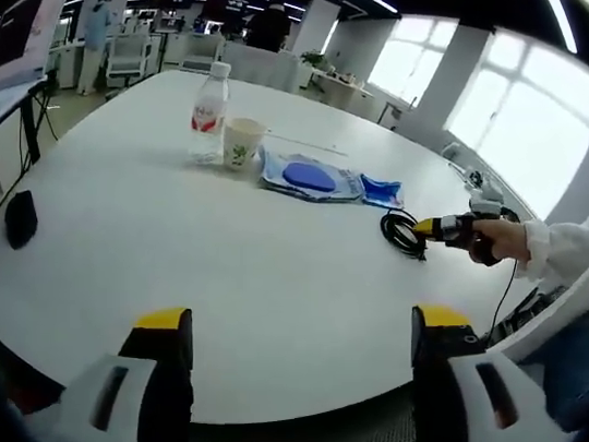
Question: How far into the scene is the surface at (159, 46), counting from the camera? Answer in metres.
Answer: 2.304

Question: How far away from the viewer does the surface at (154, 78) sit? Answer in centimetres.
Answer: 67.1

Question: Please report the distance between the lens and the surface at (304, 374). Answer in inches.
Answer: 7.6

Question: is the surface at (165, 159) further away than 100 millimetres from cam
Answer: yes

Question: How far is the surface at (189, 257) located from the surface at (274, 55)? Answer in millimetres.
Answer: 1265

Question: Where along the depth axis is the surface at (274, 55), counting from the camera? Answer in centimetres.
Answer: 105.2

